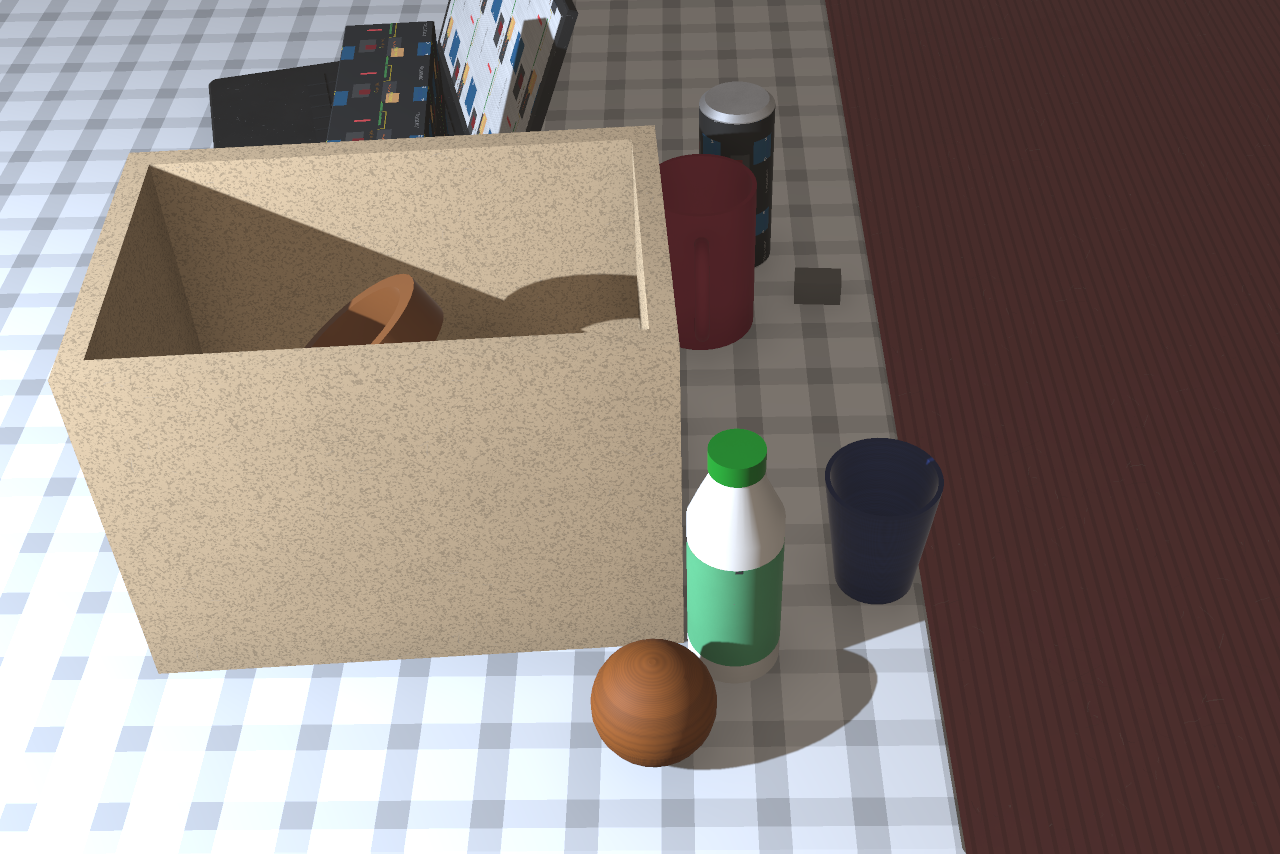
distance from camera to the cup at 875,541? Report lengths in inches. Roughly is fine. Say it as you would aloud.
Thirty-four inches.

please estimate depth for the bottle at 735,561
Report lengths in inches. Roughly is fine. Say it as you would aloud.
Thirty-one inches.

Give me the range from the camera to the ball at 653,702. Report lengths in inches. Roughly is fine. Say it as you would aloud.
Thirty-one inches.

